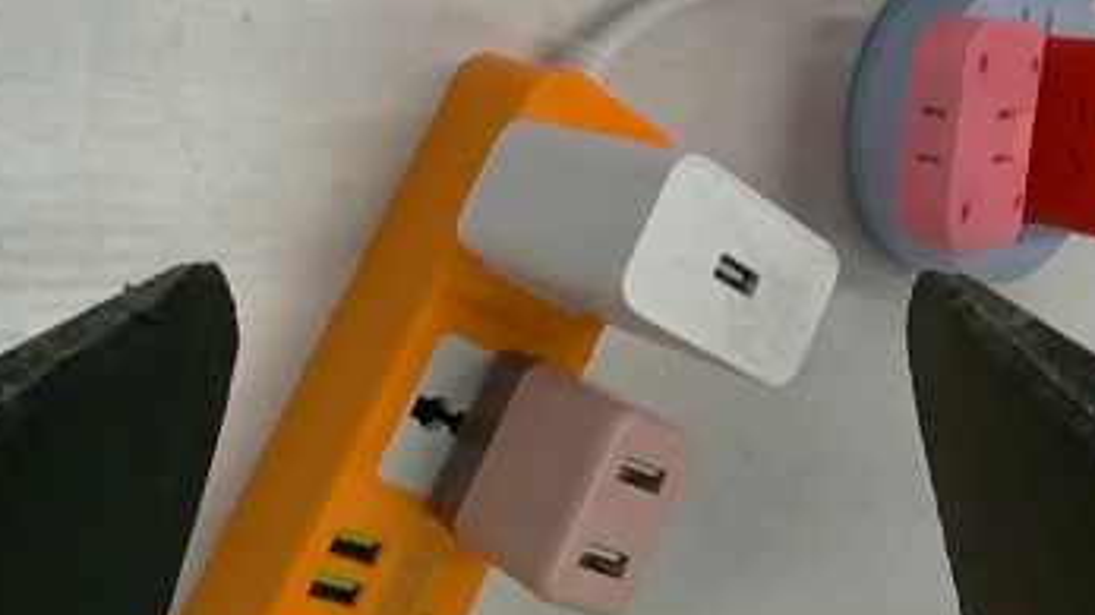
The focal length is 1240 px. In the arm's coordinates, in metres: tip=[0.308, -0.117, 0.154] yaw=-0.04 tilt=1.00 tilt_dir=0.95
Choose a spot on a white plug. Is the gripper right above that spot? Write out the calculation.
White plug: at (639, 234)
Spot straight below the gripper: (157, 186)
Offset right in the picture ≈ 0.053 m
Offset up in the picture ≈ -0.005 m
Picture right, in the arm's axes = (cos(yaw), sin(yaw)) = (cos(-0.04), sin(-0.04)) = (0.999, -0.040)
Picture up, in the arm's axes = (-sin(yaw), cos(yaw)) = (0.040, 0.999)
Move = offset right * picture right + offset up * picture up = 0.053 * (0.999, -0.040) + (-0.005) * (0.040, 0.999) = (0.053, -0.007) m
New position = tip + move = (0.308, -0.117) + (0.053, -0.007) = (0.361, -0.124) m
Length of the move = sqrt(0.053^2 + (-0.007)^2) = 0.053 m
Lined up (within 0.02 m)? 0.053 >= 0.02, so no
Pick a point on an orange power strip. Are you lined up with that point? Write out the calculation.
Orange power strip: at (329, 607)
Spot straight below the gripper: (157, 186)
Offset right in the picture ≈ 0.023 m
Offset up in the picture ≈ -0.088 m
Picture right, in the arm's axes = (cos(yaw), sin(yaw)) = (cos(-0.04), sin(-0.04)) = (0.999, -0.040)
Picture up, in the arm's axes = (-sin(yaw), cos(yaw)) = (0.040, 0.999)
Move = offset right * picture right + offset up * picture up = 0.023 * (0.999, -0.040) + (-0.088) * (0.040, 0.999) = (0.019, -0.089) m
New position = tip + move = (0.308, -0.117) + (0.019, -0.089) = (0.327, -0.206) m
Length of the move = sqrt(0.019^2 + (-0.089)^2) = 0.091 m
Lined up (within 0.02 m)? 0.091 >= 0.02, so no
